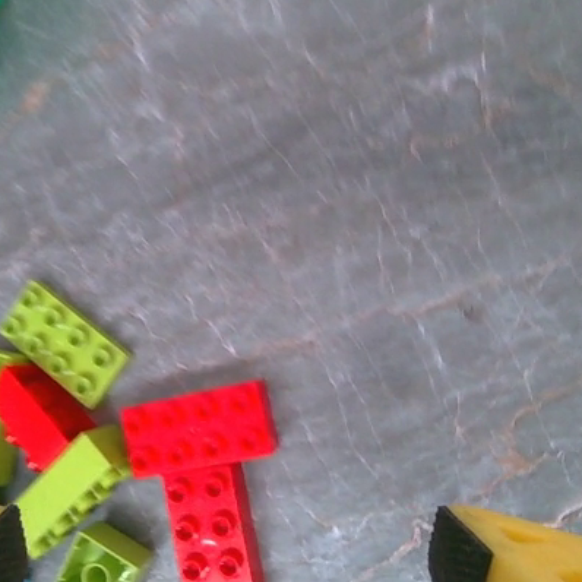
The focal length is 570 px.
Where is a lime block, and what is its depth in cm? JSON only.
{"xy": [73, 496], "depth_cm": 24.4}
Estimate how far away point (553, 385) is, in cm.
22.7
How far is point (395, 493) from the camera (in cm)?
24.0
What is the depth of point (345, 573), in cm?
24.3
